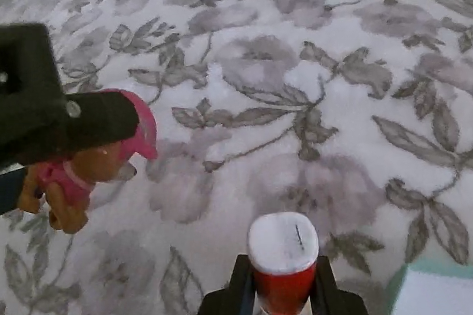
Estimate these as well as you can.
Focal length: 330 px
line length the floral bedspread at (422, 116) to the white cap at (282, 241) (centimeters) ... 15
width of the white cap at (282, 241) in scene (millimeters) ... 20
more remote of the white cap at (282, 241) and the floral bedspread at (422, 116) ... floral bedspread
